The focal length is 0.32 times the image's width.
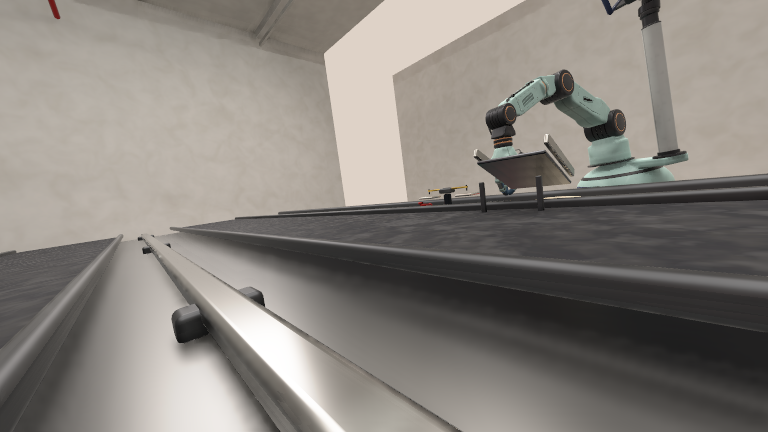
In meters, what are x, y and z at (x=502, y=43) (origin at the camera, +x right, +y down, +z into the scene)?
(3.027, -4.407, 6.878)

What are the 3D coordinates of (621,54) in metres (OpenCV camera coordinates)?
(4.727, -3.215, 5.359)

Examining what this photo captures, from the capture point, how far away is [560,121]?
625.8cm

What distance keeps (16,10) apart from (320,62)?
16.943 ft

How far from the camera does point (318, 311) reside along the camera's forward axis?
34.6 centimetres

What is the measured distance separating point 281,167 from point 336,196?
1.701m

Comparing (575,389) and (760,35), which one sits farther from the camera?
(760,35)

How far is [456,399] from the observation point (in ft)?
0.585

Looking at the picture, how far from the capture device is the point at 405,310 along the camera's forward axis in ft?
1.039

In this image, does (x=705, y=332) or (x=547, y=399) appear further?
(x=705, y=332)

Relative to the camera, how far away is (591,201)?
0.608m

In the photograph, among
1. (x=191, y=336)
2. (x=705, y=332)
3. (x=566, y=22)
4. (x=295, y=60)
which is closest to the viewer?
(x=705, y=332)

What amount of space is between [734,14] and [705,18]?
0.316 meters

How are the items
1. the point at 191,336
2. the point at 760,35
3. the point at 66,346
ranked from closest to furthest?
1. the point at 191,336
2. the point at 66,346
3. the point at 760,35

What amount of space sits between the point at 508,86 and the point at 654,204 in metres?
7.704

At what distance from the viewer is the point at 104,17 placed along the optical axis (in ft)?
14.985

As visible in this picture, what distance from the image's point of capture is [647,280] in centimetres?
17.5

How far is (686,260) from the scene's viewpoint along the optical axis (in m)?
0.236

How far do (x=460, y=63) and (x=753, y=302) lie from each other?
9.034 metres

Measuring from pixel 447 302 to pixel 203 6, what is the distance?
733.7cm

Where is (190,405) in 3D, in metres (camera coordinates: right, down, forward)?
(-0.148, 0.144, 0.205)

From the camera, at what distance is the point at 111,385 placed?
0.801 ft

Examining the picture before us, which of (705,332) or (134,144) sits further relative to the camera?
(134,144)
